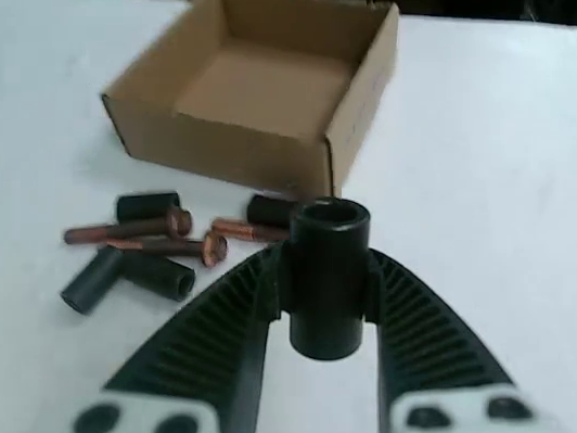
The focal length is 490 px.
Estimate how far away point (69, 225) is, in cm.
30.0
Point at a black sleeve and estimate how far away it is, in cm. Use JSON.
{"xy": [330, 228], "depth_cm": 12.5}
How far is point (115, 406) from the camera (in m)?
0.077
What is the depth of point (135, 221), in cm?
28.4
